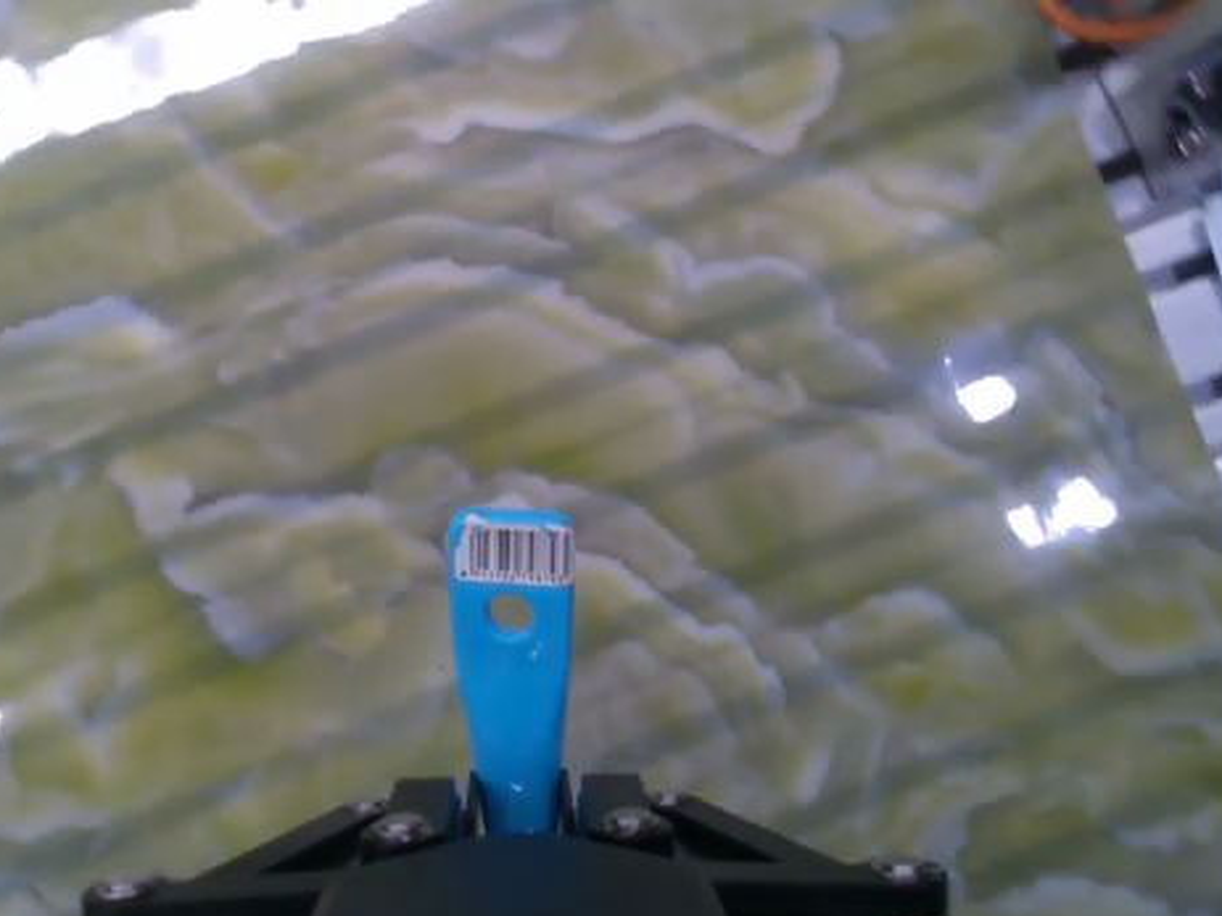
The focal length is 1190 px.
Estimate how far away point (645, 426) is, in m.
0.39
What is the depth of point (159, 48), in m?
0.40
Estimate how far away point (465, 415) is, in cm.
39.6
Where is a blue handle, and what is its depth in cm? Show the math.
Location: (508, 542)
Endpoints: (460, 670), (568, 670)
Size in pixels = 568 - 460 = 108 px
True size ≈ 1.4 cm
Distance from the camera = focal length · true size / size in pixels = 1190 · 1.4 / 108 = 15.4 cm
